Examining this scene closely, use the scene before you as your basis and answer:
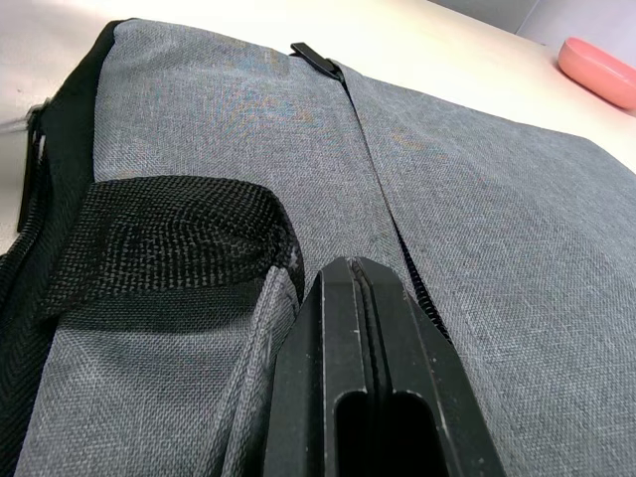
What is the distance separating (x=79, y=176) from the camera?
10.9cm

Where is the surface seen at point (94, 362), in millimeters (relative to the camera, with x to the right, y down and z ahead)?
(-45, 25, 76)

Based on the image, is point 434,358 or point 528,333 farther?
point 528,333

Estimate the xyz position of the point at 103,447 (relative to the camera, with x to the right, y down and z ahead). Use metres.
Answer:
(-0.038, 0.037, 0.067)

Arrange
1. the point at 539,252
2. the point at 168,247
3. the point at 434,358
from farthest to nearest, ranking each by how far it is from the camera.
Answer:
1. the point at 539,252
2. the point at 168,247
3. the point at 434,358

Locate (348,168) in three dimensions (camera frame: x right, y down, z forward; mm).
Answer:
(10, -23, 135)

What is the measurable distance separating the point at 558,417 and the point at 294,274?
0.065m

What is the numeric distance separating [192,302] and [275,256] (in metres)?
0.023

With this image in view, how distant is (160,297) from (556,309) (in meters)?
0.104

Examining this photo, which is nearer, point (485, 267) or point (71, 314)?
point (71, 314)

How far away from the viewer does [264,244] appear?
93 millimetres

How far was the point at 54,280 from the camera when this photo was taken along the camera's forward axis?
0.268 ft

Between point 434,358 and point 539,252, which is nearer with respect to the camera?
point 434,358

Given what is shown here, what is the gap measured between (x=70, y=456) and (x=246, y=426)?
3.1 cm

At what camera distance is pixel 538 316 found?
0.335 feet

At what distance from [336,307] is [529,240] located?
8.5cm

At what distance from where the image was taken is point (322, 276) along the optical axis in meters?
0.078

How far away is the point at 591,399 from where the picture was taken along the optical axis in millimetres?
87

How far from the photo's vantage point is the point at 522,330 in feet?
0.320

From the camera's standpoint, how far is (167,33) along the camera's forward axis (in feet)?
0.558

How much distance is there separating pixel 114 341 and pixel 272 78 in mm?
136

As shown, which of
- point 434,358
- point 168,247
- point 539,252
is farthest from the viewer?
point 539,252

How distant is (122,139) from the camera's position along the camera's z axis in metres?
0.121
